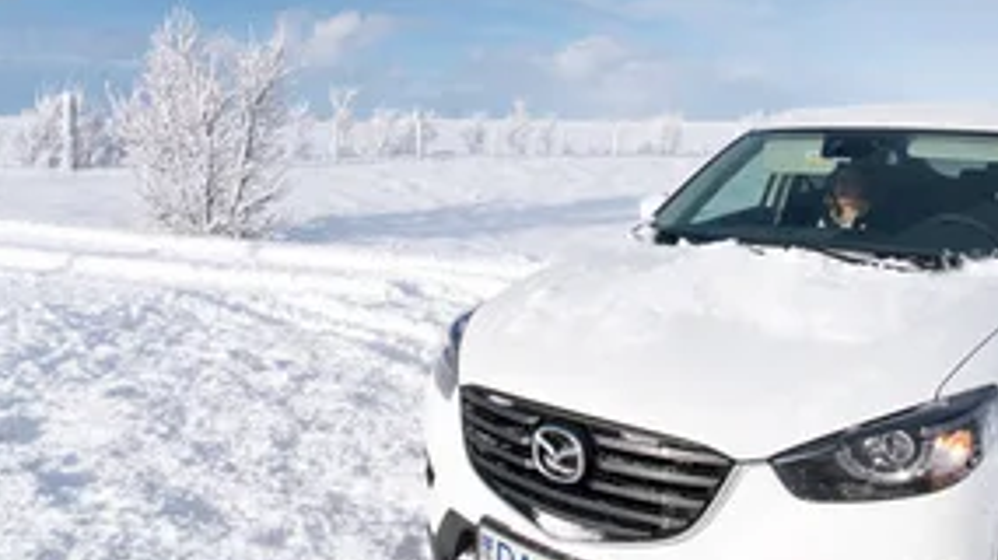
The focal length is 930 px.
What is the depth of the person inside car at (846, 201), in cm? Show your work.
Endpoints: (849, 162), (849, 231)
Actual span ≈ 27.0 cm
Span in pixels = 231 - 162 = 69 px
Distance from the camera = focal length · actual span / span in pixels = 930 · 27.0 / 69 = 363.9 cm
